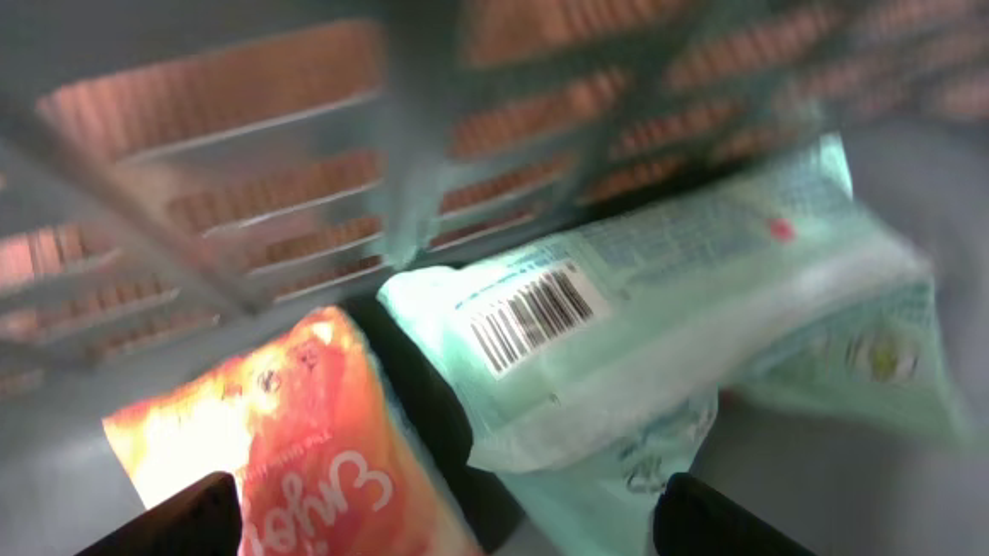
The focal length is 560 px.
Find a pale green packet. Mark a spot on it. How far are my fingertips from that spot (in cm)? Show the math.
Where the fingertips would meet: pixel (441, 504), depth ~ 9.5 cm
Pale green packet: pixel (585, 333), depth ~ 11.1 cm
Ahead = object depth - fingertip depth = 11.1 - 9.5 = 1.6 cm
Right of the fingertips ~ 2.9 cm
Down from the fingertips ~ -2.9 cm
Distance = sqrt(ahead**2 + right**2 + down**2) = sqrt(1.6**2 + 2.9**2 + (-2.9)**2) = 4.4 cm
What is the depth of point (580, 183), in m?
0.113
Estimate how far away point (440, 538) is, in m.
0.108
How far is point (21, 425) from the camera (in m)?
0.126
